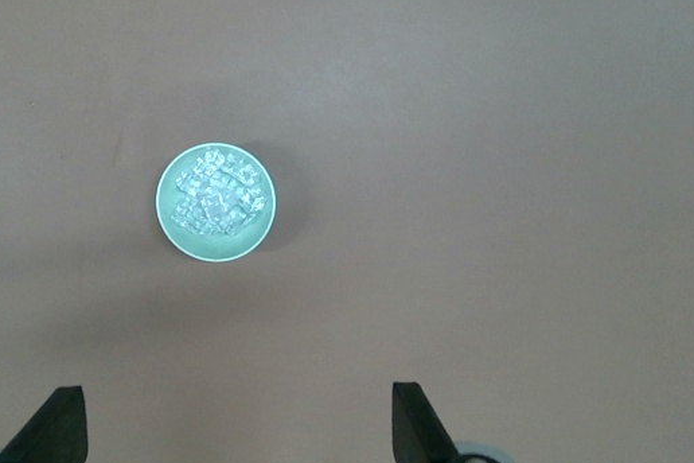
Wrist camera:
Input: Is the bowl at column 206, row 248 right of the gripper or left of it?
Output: Left, no doubt.
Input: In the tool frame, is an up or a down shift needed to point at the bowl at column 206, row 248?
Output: Go down.
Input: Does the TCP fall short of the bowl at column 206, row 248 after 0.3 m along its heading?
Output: Yes
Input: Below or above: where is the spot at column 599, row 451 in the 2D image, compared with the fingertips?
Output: In the 2D image, the spot at column 599, row 451 is below the fingertips.
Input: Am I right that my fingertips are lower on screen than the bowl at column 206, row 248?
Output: Yes.
